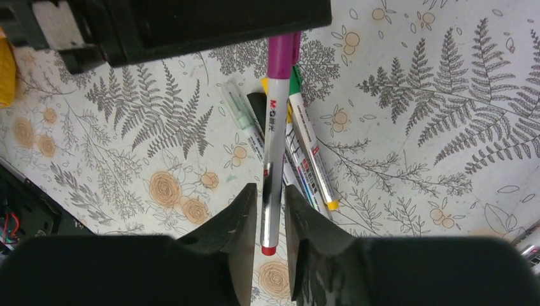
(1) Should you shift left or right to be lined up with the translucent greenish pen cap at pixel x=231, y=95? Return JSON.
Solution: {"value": "left"}
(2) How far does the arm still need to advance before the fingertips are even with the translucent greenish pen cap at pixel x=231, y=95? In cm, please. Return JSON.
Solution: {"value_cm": 11.3}
